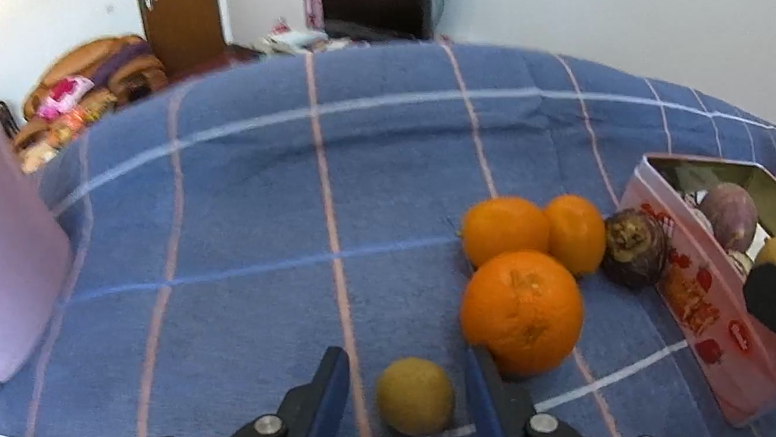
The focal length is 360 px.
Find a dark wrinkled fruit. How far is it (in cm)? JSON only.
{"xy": [636, 239], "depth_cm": 14.5}
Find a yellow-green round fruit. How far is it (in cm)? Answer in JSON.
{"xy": [415, 390], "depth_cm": 10.2}
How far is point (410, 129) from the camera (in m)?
0.192
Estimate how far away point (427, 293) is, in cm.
15.5
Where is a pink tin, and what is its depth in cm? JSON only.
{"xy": [703, 311], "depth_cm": 12.7}
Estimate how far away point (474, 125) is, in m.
0.196
